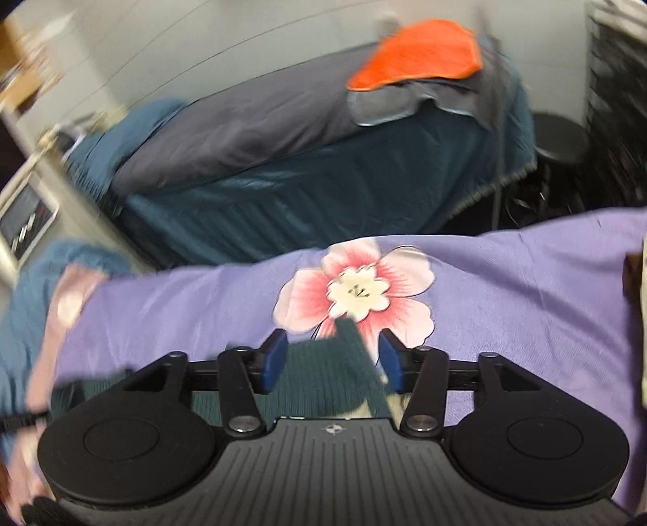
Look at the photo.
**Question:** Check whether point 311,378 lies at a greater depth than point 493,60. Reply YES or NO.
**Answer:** NO.

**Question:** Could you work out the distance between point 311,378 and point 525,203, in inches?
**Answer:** Roughly 39 in.

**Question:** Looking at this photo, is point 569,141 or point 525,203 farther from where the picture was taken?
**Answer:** Point 525,203.

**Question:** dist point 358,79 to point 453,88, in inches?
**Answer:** Roughly 8 in.

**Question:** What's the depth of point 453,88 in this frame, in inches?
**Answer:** Roughly 19 in.

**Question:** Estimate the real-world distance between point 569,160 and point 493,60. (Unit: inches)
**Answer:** Roughly 16 in.

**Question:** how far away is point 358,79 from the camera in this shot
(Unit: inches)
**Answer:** Roughly 23 in.

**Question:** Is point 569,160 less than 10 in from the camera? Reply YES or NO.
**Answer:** NO.

